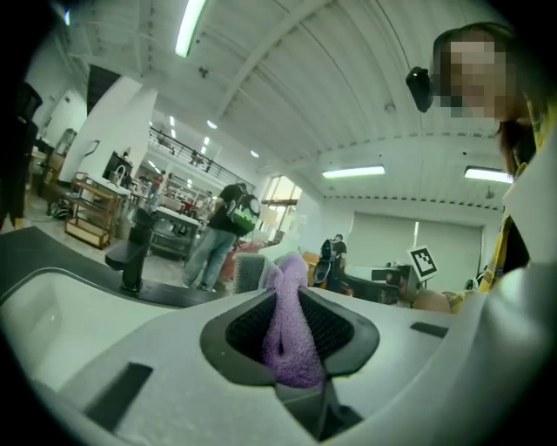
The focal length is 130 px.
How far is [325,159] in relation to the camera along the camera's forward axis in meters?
2.66

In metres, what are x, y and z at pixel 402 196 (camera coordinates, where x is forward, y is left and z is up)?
(2.682, -3.049, 0.693)

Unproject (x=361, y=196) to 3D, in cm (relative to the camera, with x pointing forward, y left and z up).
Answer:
(364.5, -236.5, 82.1)

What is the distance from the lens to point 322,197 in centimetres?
466.9

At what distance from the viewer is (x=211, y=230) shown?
1.34 m

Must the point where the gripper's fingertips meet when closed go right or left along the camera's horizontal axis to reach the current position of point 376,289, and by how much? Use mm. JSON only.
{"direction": "right", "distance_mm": 171}

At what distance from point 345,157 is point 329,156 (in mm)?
340

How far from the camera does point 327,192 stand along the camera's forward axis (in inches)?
168.29

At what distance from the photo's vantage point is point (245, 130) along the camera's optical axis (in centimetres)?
253.2

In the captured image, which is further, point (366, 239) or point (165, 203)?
point (366, 239)

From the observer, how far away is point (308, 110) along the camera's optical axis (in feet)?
5.54

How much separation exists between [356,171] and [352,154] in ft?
1.31

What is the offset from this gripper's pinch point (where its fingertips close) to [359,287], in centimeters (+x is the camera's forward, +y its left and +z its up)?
(11.9, -14.3, -7.7)

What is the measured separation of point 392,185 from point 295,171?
254.8 cm

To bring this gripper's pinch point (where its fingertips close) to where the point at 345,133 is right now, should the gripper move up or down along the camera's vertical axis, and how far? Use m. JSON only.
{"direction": "up", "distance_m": 1.579}

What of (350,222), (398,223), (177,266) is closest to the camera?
(177,266)

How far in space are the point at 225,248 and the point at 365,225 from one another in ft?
12.70

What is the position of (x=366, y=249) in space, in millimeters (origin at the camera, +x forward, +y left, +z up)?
(3431, -2405, -765)

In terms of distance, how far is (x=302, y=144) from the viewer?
2538mm

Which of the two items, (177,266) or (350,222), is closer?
(177,266)

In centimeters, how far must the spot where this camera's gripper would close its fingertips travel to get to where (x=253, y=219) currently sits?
133.0

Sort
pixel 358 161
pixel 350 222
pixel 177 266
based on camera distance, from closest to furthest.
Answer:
pixel 177 266
pixel 358 161
pixel 350 222

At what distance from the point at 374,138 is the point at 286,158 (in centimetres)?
212.3

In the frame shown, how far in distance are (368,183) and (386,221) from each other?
4.307 ft

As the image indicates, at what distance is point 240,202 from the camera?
1.32m

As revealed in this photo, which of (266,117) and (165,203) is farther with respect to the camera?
(165,203)

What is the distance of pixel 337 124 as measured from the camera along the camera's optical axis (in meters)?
1.76
